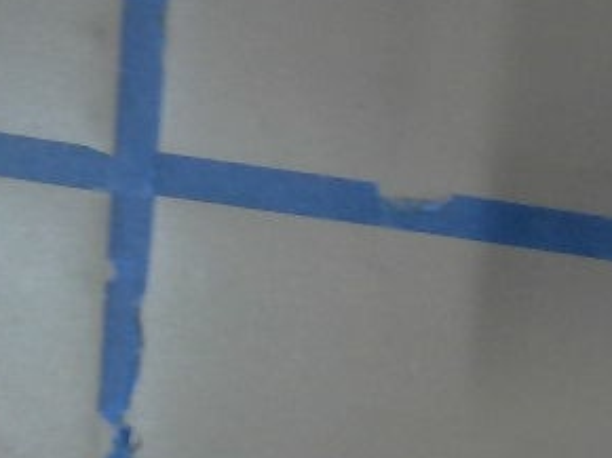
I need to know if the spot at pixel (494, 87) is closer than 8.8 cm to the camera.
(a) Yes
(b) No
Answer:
b
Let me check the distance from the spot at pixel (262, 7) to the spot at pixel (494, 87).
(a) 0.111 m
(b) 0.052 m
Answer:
b
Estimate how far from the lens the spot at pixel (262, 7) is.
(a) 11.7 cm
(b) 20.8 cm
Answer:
b
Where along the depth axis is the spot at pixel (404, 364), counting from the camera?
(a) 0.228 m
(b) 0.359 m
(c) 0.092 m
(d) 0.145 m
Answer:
a
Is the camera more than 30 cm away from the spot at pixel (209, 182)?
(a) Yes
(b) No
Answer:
b
